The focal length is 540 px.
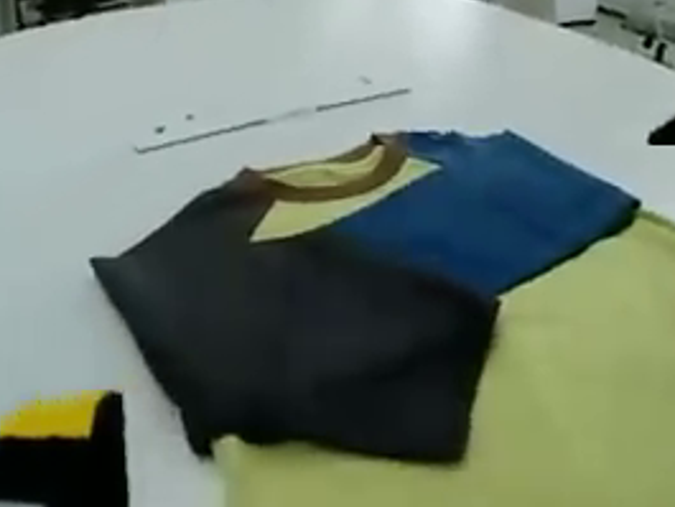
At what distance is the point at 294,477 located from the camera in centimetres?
21.1

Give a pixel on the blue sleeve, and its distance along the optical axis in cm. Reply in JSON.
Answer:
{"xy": [472, 212], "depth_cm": 35.8}

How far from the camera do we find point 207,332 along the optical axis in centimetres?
26.6

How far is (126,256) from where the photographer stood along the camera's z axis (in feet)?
1.060

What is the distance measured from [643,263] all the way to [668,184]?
5.31 inches

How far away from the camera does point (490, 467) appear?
21.2 cm

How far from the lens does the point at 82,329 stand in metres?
0.276

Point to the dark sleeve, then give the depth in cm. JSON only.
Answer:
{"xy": [309, 327], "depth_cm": 27.5}

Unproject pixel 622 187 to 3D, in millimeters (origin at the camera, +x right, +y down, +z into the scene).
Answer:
(232, -50, 393)

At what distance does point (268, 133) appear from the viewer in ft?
1.531

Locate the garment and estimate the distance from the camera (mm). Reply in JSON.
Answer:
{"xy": [538, 464], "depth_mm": 210}

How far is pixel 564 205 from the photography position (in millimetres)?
359

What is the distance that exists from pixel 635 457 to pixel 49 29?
3.323ft

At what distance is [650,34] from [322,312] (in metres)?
3.290

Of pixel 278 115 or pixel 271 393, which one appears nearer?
pixel 271 393

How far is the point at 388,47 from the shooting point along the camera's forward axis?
0.686m

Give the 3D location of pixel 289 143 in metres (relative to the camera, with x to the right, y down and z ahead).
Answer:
(-0.042, -0.092, 0.450)

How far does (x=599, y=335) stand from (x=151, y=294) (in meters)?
0.249

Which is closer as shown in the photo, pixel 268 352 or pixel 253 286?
pixel 268 352

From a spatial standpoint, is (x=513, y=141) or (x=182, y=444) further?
(x=513, y=141)
